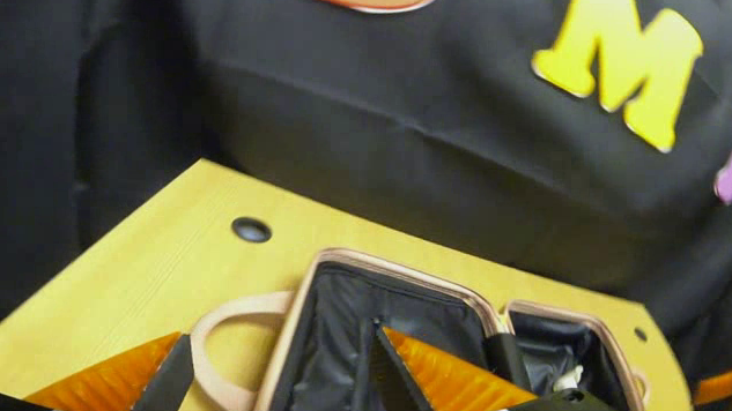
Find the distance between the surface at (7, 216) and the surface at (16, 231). 3.7 cm
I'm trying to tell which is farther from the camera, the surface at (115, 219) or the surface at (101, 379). the surface at (115, 219)
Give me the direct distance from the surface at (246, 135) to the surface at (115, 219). 32.1 cm
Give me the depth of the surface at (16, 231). 37.4 cm
